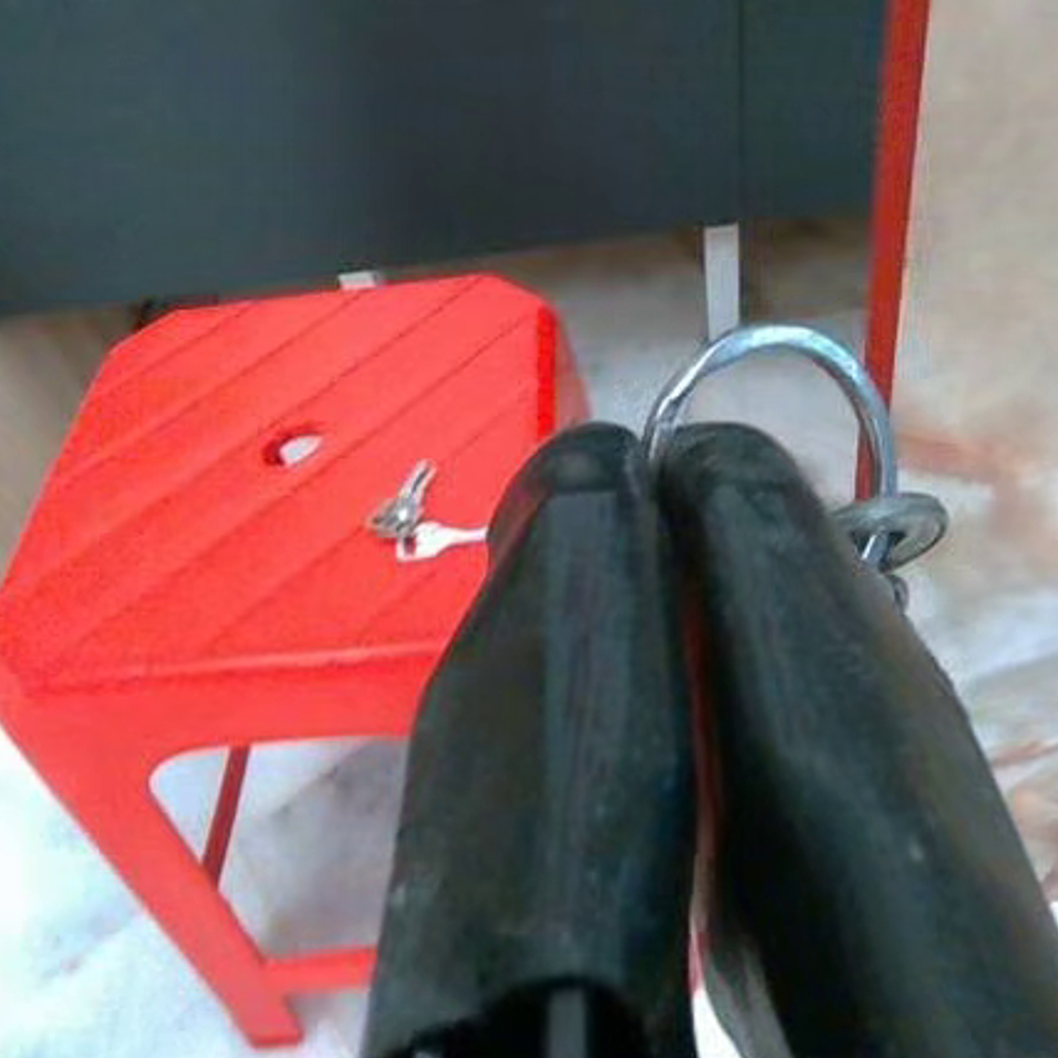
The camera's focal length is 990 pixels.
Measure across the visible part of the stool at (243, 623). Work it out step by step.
Real size ≈ 38.9 cm
Endpoints: (138, 896), (372, 290)
Apparent size = √((372 - 138)² + (896 - 290)²) = 650 px
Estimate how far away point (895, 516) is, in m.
0.11
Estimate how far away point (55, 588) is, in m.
0.50
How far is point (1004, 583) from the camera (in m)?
0.27
